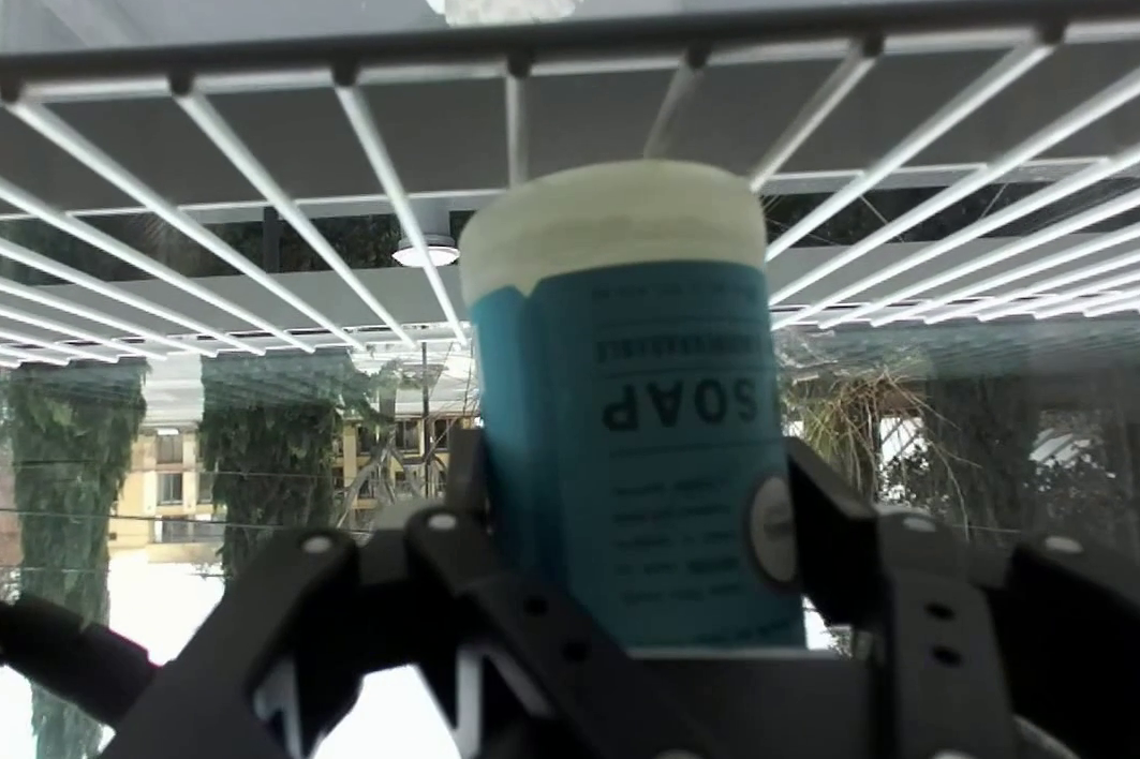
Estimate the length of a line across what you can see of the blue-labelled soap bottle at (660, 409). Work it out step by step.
Actual size ≈ 5.3 cm
Edges: (485, 427), (778, 398)
Size in the image = √((778 − 485)² + (427 − 398)²) = 294 px
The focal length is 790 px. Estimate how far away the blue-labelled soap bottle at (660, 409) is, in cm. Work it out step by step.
Distance from the camera = focal length × actual size / size in the image = 790 × 5.3 / 294 = 14.2 cm
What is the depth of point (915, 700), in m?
0.08
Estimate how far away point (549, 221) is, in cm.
13.9
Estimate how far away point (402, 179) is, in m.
0.16
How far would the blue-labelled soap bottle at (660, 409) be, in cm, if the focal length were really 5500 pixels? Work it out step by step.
Distance from the camera = focal length × actual size / size in the image = 5500 × 5.3 / 294 = 99.1 cm
